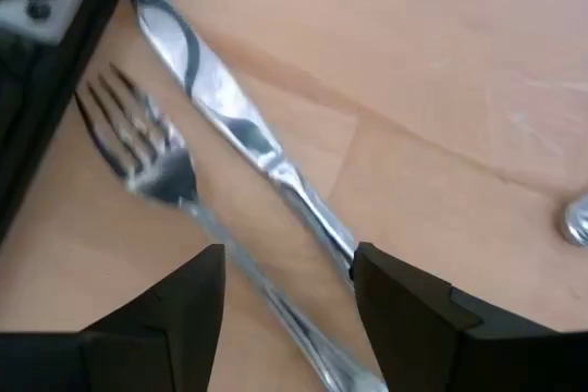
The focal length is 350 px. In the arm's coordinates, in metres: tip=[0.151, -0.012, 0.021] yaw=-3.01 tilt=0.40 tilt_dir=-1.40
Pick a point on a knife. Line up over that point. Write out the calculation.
Knife: at (239, 124)
Where the gripper would land: (278, 249)
Error right in the image ≈ -0.016 m
Error up in the image ≈ 0.054 m
Image right, in the arm's axes = (cos(yaw), sin(yaw)) = (cos(-3.01), sin(-3.01)) = (-0.991, -0.131)
Image up, in the arm's axes = (-sin(yaw), cos(yaw)) = (0.131, -0.991)
Move = error right × image right + error up × image up = -0.016 × (-0.991, -0.131) + 0.054 × (0.131, -0.991) = (0.023, -0.051) m
Target = tip + move = (0.151, -0.012) + (0.023, -0.051) = (0.174, -0.063) m
Distance to move = √(0.023² + (-0.051)²) = 0.056 m
Lined up to begin with (within 0.02 m)? 0.056 ≥ 0.02, so no
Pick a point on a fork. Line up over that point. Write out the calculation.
Fork: at (151, 164)
Where the gripper would land: (278, 249)
Error right in the image ≈ -0.055 m
Error up in the image ≈ 0.036 m
Image right, in the arm's axes = (cos(yaw), sin(yaw)) = (cos(-3.01), sin(-3.01)) = (-0.991, -0.131)
Image up, in the arm's axes = (-sin(yaw), cos(yaw)) = (0.131, -0.991)
Move = error right × image right + error up × image up = -0.055 × (-0.991, -0.131) + 0.036 × (0.131, -0.991) = (0.059, -0.028) m
Target = tip + move = (0.151, -0.012) + (0.059, -0.028) = (0.210, -0.040) m
Distance to move = √(0.059² + (-0.028)²) = 0.065 m
Lined up to begin with (within 0.02 m)? 0.065 ≥ 0.02, so no
